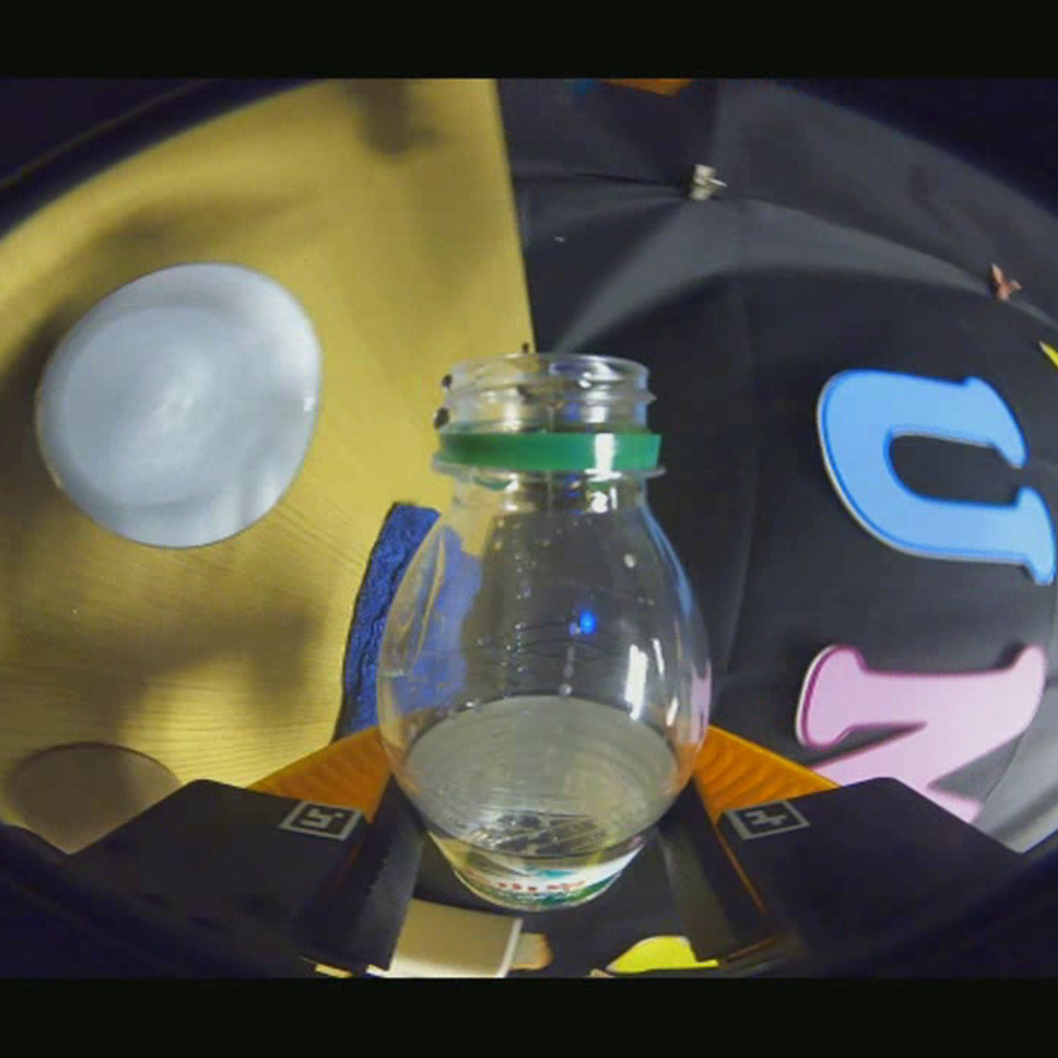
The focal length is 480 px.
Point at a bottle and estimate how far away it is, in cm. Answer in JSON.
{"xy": [542, 666], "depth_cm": 7.9}
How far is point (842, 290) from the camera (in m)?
0.454
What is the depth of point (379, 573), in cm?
25.6
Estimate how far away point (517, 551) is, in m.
0.080
